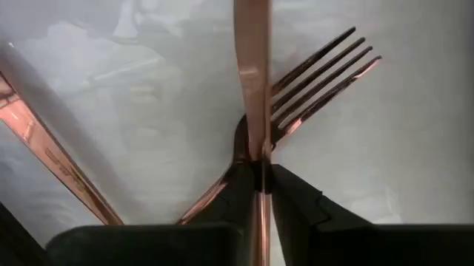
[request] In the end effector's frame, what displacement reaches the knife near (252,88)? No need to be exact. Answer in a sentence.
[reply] In gripper coordinates, the offset from the fingertips to the knife near (252,88) is 0 cm to the left, 4 cm up and 1 cm forward.
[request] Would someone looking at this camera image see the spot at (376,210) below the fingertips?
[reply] Yes.
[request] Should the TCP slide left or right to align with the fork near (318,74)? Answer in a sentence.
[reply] To grasp the fork near (318,74), the jaws have to slide right.
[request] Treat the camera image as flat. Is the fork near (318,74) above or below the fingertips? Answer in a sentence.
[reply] In the camera image, the fork near (318,74) is above the fingertips.
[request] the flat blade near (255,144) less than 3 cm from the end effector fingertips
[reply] yes
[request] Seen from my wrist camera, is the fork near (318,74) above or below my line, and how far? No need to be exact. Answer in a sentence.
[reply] The gripper's vertical error to the fork near (318,74), expressed in its own frame, is 4 cm up.
